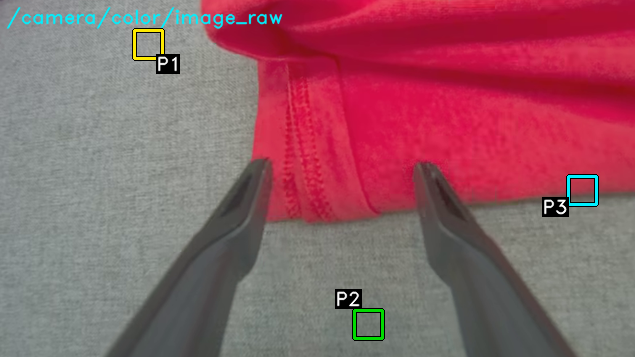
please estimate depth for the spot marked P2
11.8 centimetres.
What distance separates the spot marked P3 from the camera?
10.7 centimetres.
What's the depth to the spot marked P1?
15.1 centimetres.
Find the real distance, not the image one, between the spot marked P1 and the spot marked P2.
14.2 centimetres.
